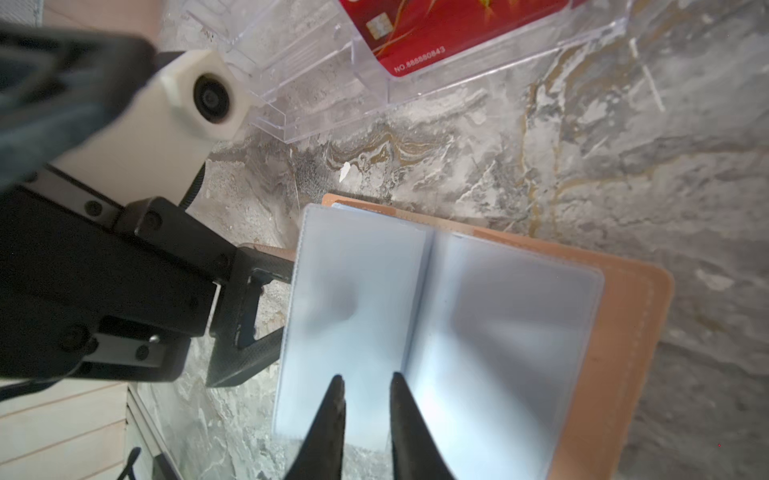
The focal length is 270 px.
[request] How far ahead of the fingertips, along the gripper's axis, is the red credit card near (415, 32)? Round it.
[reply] 0.09 m
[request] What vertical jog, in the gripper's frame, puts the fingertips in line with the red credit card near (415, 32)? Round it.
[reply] 0.11 m up
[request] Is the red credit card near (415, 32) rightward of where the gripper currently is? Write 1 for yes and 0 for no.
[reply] 1
